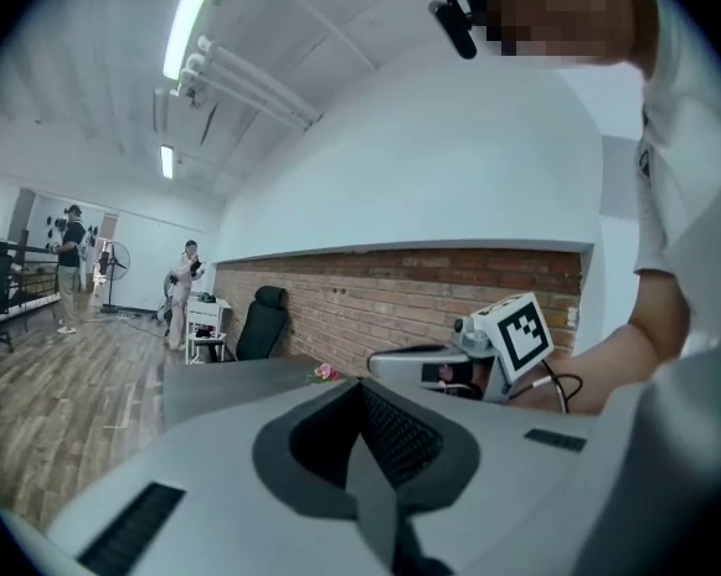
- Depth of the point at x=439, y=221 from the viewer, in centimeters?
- 63.8 centimeters
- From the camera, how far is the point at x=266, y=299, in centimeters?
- 143.6 centimeters
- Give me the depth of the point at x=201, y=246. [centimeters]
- 371.9 centimeters
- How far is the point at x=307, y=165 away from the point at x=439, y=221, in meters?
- 1.264 meters
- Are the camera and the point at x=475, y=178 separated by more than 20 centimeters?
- yes
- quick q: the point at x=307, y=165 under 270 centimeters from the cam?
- yes
